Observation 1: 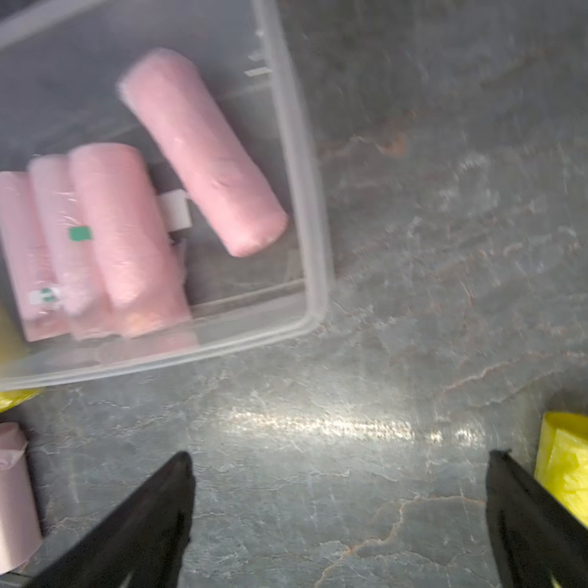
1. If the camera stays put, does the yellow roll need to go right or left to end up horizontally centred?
Left
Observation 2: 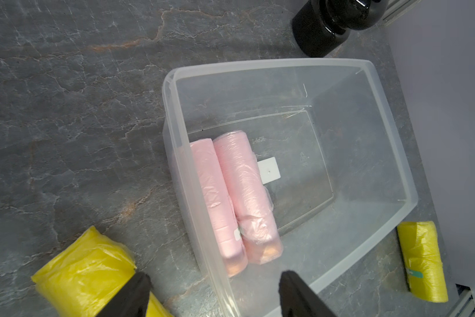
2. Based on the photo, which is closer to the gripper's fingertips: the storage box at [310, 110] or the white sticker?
The white sticker
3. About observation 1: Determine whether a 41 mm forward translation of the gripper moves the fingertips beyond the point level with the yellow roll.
No
